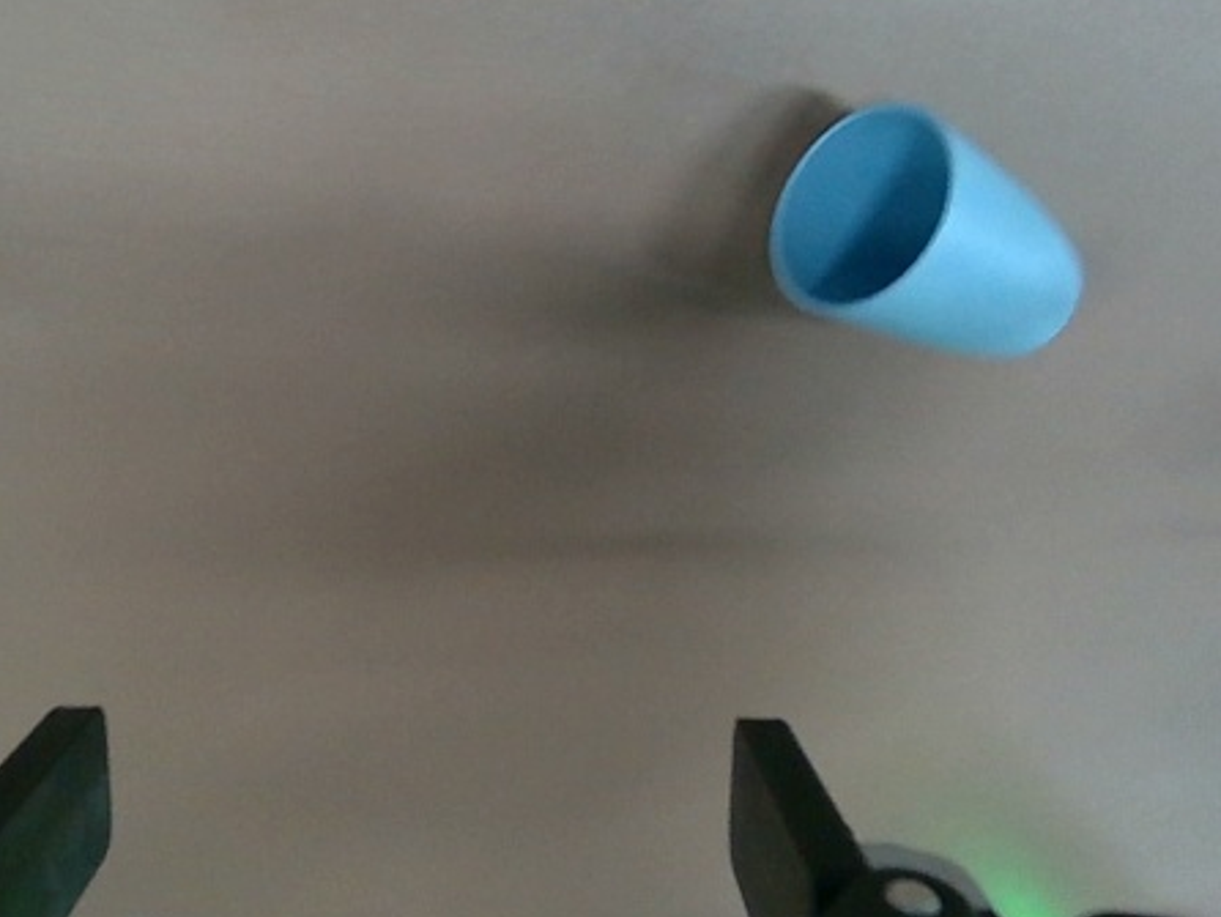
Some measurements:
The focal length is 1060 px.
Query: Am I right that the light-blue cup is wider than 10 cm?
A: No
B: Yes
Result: A
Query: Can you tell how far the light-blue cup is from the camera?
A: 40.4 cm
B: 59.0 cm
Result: A
